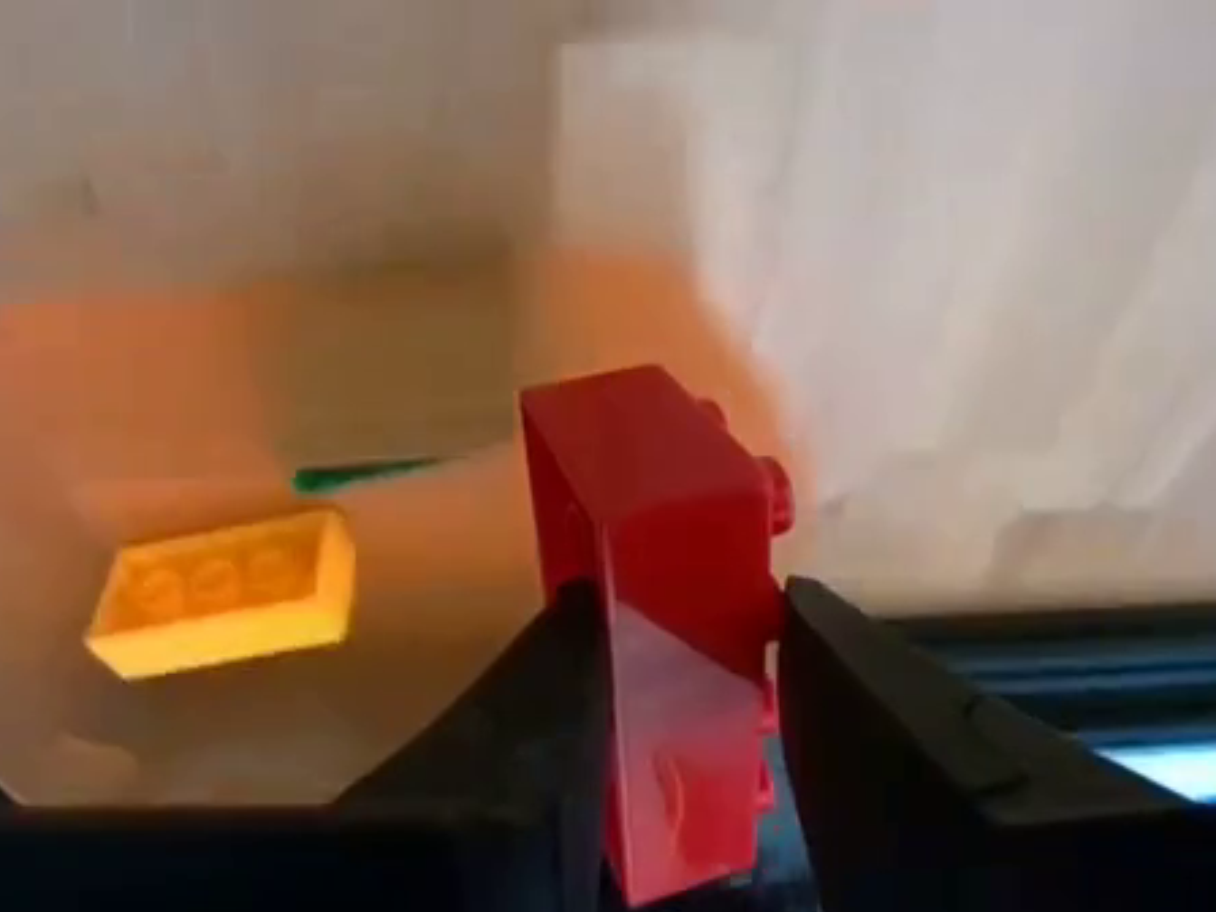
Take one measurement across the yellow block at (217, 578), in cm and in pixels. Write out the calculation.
Physical size ≈ 3.5 cm
Edge pixels: (209, 533), (232, 661)
Size in the image = √((232 - 209)² + (661 - 533)²) = 130 px
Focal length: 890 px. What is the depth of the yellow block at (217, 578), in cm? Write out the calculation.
Distance = focal length × physical size / size in the image = 890 × 3.5 / 130 = 24.0 cm
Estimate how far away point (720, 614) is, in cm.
9.9
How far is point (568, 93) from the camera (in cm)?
17.0
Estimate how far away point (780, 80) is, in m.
0.172
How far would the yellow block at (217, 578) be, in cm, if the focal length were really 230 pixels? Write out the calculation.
Distance = focal length × physical size / size in the image = 230 × 3.5 / 130 = 6.2 cm
